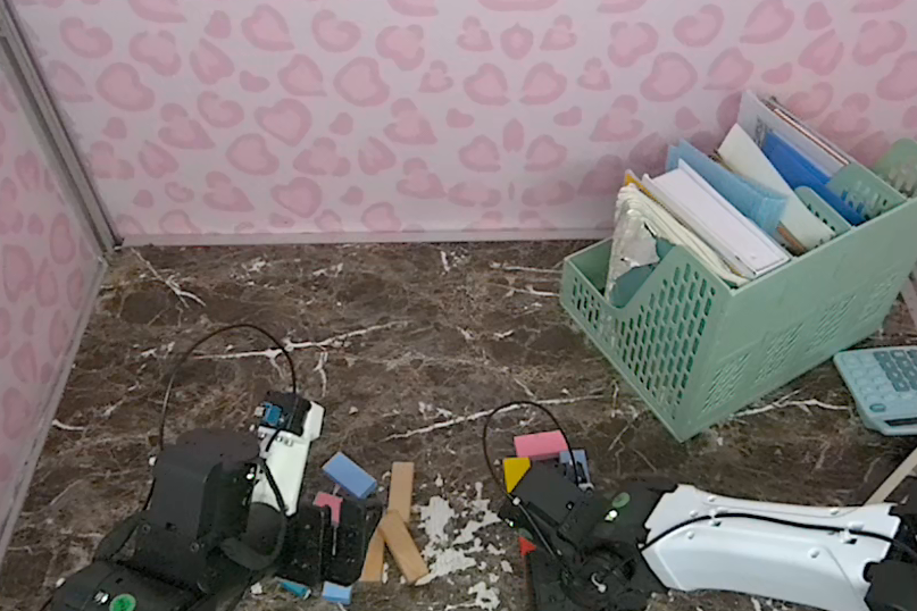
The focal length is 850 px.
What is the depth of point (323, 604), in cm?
89.6
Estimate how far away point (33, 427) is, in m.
1.09
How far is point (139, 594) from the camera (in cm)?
53.3
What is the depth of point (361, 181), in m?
1.21
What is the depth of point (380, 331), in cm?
113.6
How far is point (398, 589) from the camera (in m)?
0.91
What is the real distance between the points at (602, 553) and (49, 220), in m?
0.88
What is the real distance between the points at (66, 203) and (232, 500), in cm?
78.1
